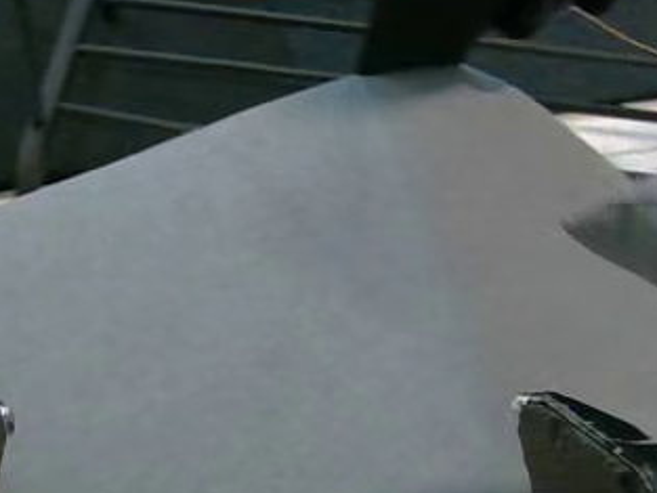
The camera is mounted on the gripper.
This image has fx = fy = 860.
Query: Please compute the straight-line distance between pixel (389, 477) and pixel (527, 13). Report lengths in m. Answer in a sentence.
Result: The straight-line distance between pixel (389, 477) and pixel (527, 13) is 0.397 metres.
Query: Distance of pixel (215, 464) from the lens? Report lengths in m. Answer in a sentence.
Result: The camera sees pixel (215, 464) at a depth of 0.472 metres.
Query: Depth reading at pixel (273, 219)? Report lengths in m. Answer in a sentence.
Result: Seen from the camera, pixel (273, 219) lies at a depth of 0.601 metres.
